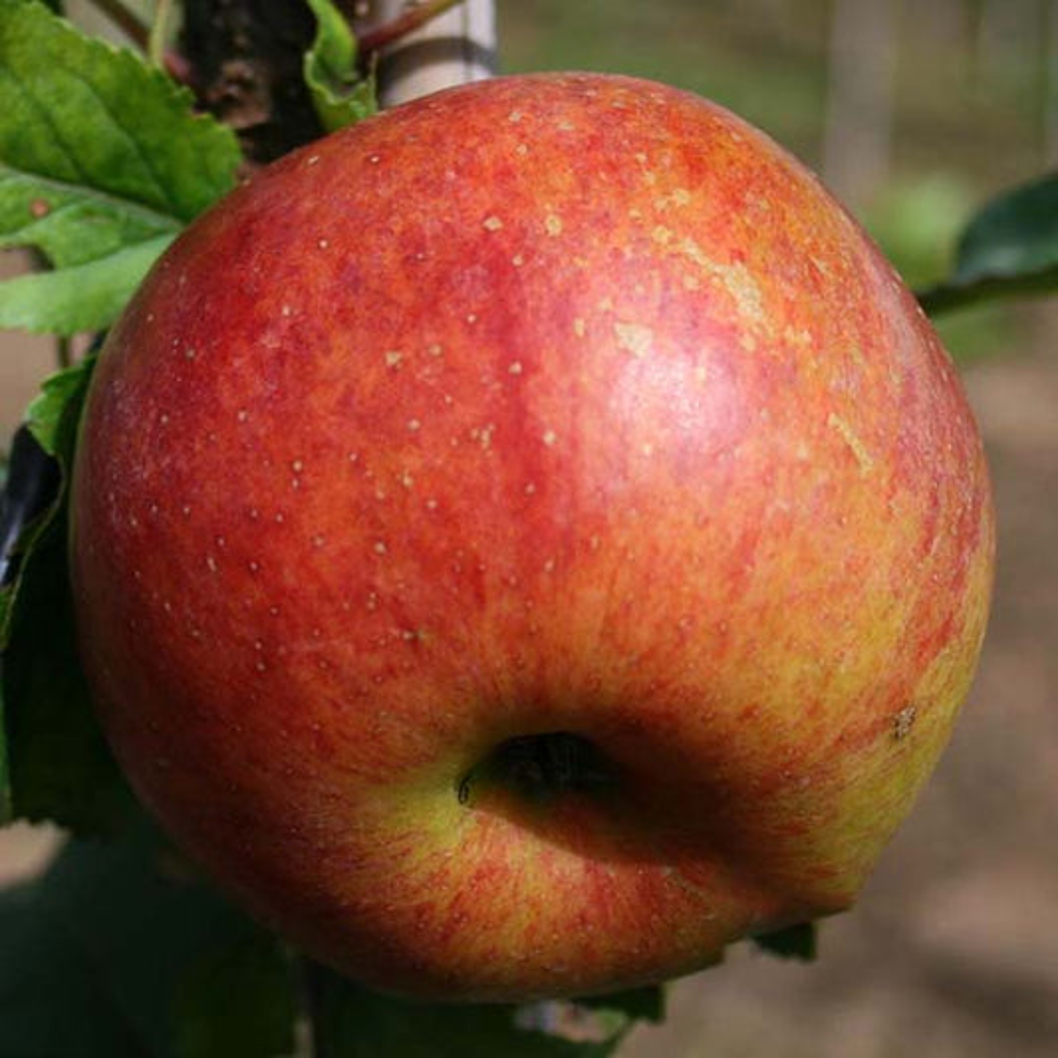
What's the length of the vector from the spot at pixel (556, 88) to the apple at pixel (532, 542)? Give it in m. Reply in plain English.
About 0.046 m, straight-line.
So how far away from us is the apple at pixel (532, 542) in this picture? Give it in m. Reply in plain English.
Somewhere near 0.232 m.
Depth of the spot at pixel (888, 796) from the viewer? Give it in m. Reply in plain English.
It's about 0.252 m away.
